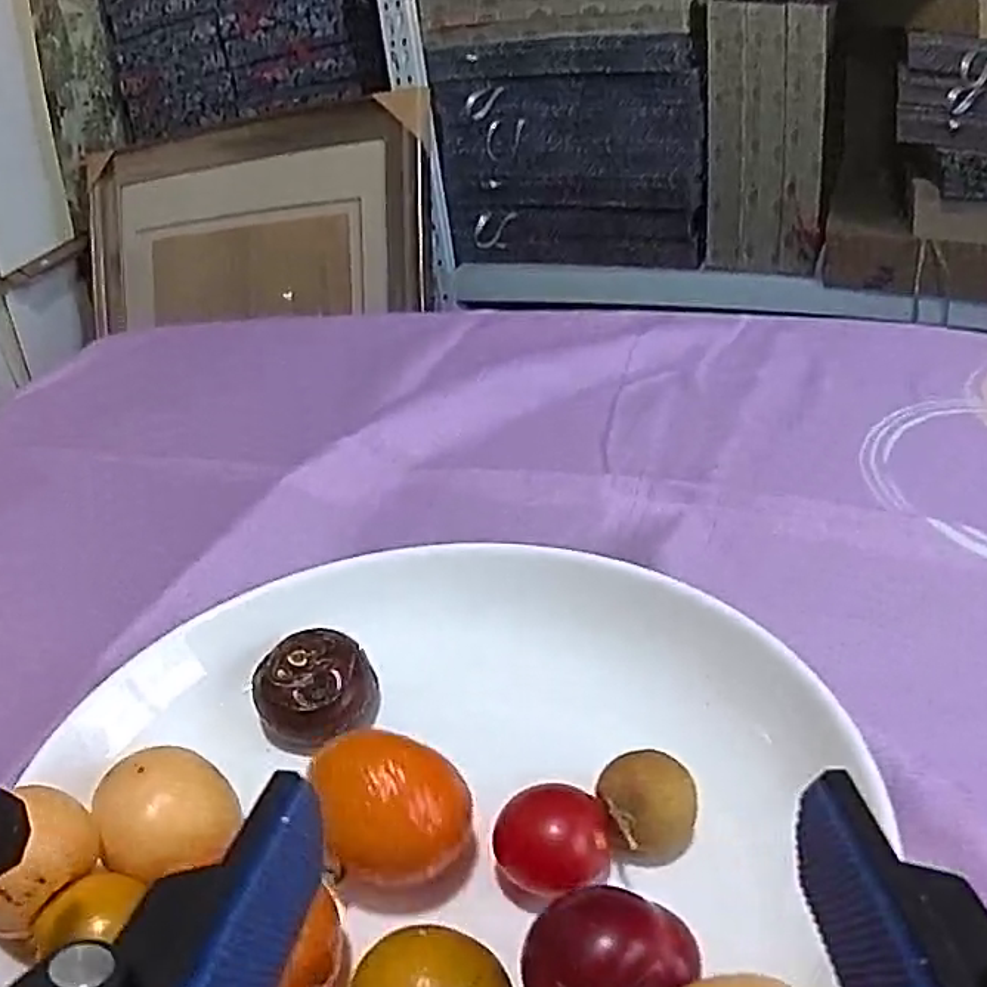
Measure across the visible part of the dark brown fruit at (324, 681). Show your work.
True span ≈ 4.1 cm
Endpoints: (257, 715), (369, 660)
Span in the image = √((369 − 257)² + (715 − 660)²) = 125 px
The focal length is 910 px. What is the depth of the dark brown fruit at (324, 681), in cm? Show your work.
Depth = focal length × true span / span in the image = 910 × 4.1 / 125 = 29.8 cm
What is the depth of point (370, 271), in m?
1.26
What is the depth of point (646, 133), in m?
1.17
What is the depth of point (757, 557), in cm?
36.1
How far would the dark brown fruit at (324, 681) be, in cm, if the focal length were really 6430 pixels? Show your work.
Depth = focal length × true span / span in the image = 6430 × 4.1 / 125 = 210.9 cm
